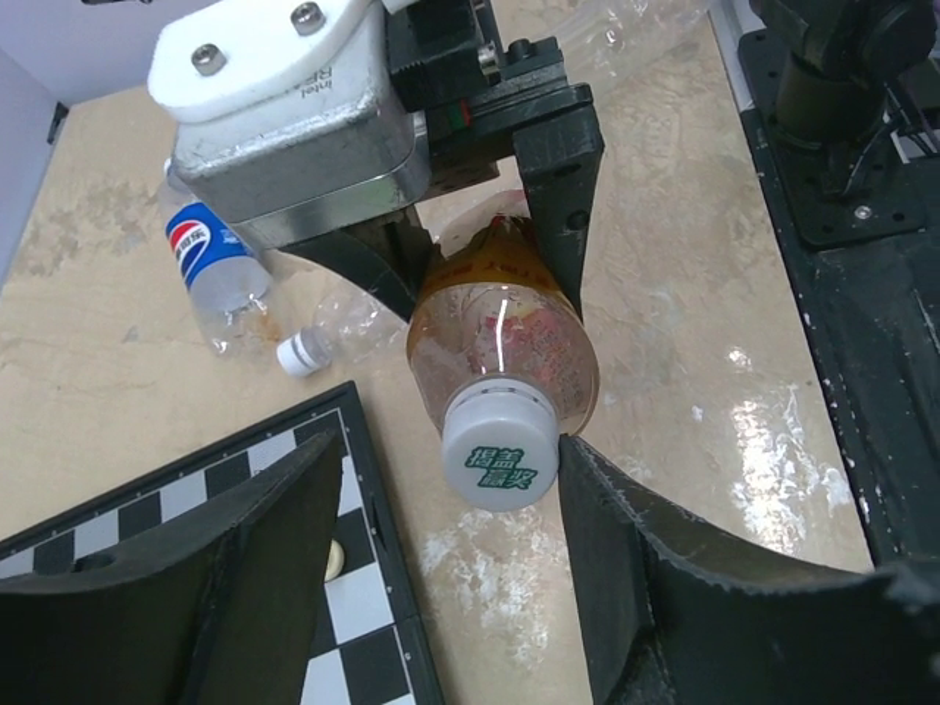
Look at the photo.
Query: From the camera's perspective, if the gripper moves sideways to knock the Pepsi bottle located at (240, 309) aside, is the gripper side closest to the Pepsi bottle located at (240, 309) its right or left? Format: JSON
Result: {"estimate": "left"}
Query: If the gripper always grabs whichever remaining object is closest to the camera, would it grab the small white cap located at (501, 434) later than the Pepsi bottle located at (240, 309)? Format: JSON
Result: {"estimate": "no"}
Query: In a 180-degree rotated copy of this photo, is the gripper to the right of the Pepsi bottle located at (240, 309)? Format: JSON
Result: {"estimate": "no"}
